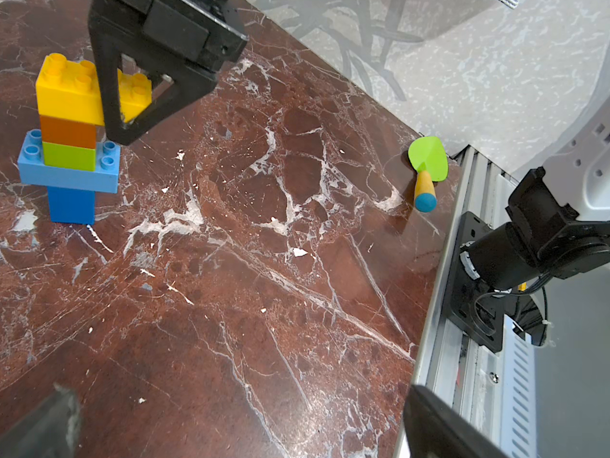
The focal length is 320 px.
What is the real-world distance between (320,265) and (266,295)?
2.94 inches

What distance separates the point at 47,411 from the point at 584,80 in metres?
0.767

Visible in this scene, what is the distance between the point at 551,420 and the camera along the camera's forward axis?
0.398 meters

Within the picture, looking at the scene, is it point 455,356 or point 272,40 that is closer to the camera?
point 455,356

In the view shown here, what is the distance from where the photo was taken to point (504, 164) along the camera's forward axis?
71.0 cm

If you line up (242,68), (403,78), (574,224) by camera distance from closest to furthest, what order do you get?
(574,224) → (242,68) → (403,78)

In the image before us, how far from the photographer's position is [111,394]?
198 millimetres

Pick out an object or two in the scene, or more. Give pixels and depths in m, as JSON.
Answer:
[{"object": "long yellow brick", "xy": [67, 92], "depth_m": 0.161}, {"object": "orange brick", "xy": [67, 131], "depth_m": 0.177}, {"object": "long light-blue bar", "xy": [67, 179], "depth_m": 0.200}]

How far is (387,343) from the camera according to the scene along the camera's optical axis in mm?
343

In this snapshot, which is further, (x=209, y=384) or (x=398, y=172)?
(x=398, y=172)

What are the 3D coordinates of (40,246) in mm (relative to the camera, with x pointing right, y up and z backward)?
(-203, -13, -216)

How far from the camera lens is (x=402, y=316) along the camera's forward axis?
14.68 inches

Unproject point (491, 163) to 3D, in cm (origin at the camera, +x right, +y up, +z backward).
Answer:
(34.7, 12.0, -71.0)

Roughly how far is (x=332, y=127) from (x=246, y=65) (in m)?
0.161

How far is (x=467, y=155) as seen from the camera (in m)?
0.682

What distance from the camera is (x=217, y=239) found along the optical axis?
303mm

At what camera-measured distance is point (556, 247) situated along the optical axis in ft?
1.265

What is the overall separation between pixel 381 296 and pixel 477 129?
467 millimetres
